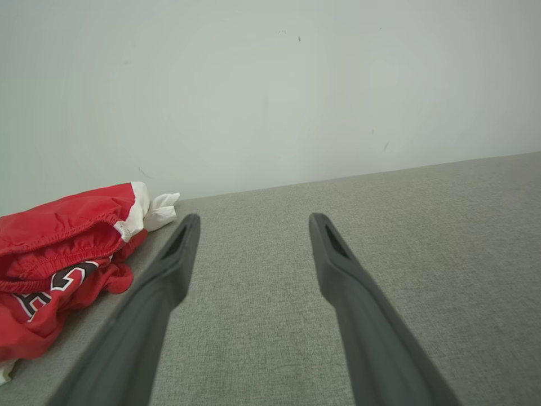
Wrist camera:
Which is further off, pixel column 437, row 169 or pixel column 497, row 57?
Pixel column 497, row 57.
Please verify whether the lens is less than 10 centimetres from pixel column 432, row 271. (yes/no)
No.
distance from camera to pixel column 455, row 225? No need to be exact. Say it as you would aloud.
Thirty centimetres.
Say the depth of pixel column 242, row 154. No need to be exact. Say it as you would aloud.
Sixty centimetres.
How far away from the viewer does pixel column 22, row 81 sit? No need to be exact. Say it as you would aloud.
Fifty-one centimetres.
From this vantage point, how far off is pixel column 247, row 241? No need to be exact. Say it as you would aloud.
Thirty-two centimetres.
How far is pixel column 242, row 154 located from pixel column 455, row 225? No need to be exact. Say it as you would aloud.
Forty-two centimetres.
